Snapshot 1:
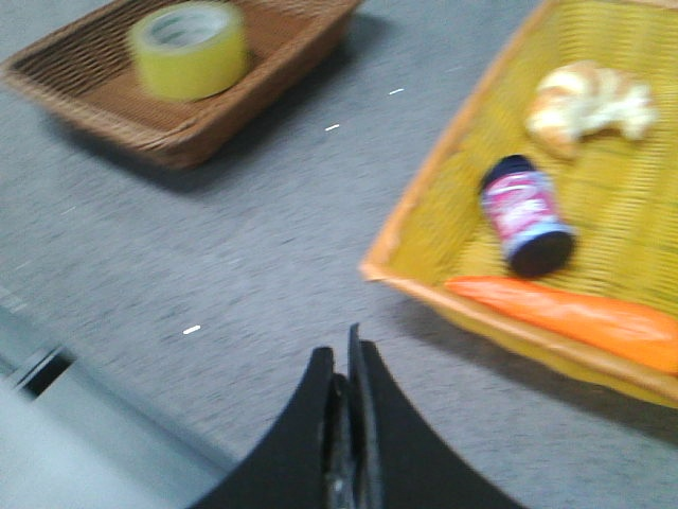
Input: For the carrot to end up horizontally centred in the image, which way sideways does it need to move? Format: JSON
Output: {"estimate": "left"}
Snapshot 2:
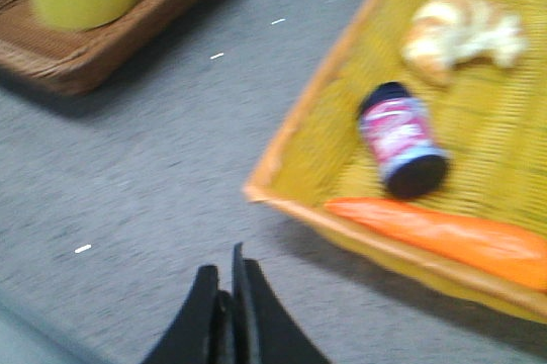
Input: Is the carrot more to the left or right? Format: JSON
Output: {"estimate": "right"}
